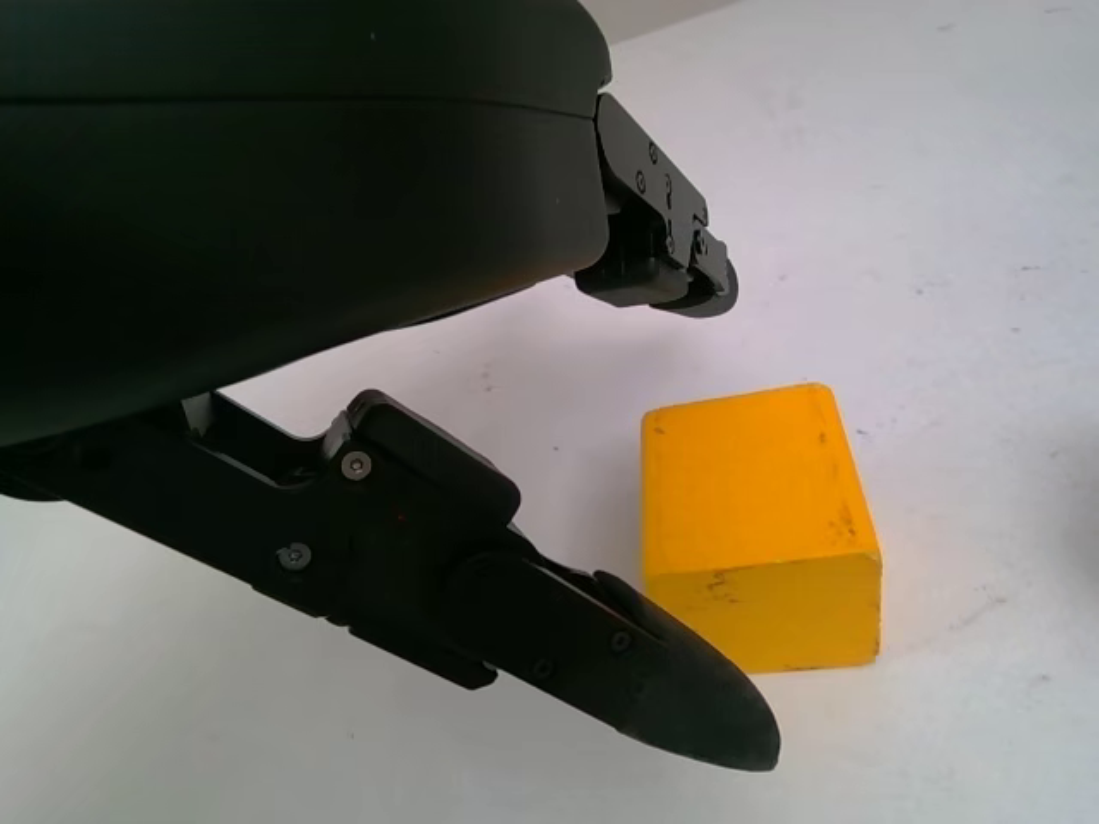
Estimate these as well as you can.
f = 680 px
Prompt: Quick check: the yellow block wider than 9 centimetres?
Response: nope

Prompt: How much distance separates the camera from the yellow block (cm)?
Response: 14 centimetres

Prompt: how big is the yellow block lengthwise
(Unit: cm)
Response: 7 centimetres

